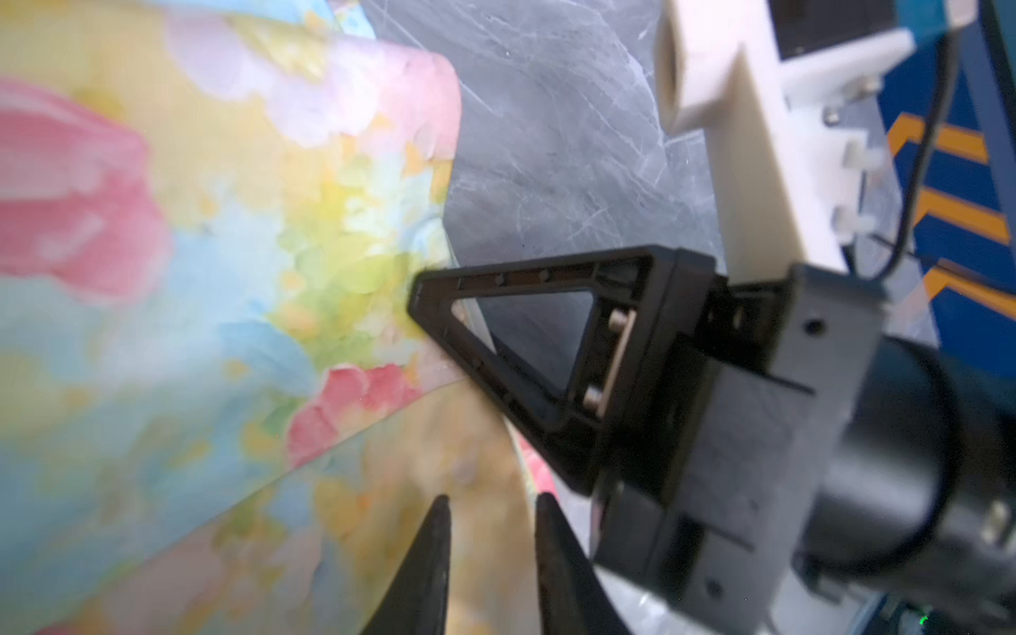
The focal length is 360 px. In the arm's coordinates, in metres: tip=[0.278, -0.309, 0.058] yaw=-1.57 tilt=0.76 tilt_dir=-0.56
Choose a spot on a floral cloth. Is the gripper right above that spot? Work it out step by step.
Floral cloth: at (227, 155)
Going straight down, the gripper lands at: (466, 497)
Gap right in the picture ≈ -0.066 m
Gap up in the picture ≈ 0.083 m
Picture right, in the arm's axes = (cos(yaw), sin(yaw)) = (cos(-1.57), sin(-1.57)) = (0.001, -1.000)
Picture up, in the arm's axes = (-sin(yaw), cos(yaw)) = (1.000, 0.001)
Move = gap right × picture right + gap up × picture up = -0.066 × (0.001, -1.000) + 0.083 × (1.000, 0.001) = (0.083, 0.066) m
Target = tip + move = (0.278, -0.309) + (0.083, 0.066) = (0.361, -0.243) m
Length of the move = √(0.083² + 0.066²) = 0.106 m
Lined up (within 0.02 m)? 0.106 ≥ 0.02, so no
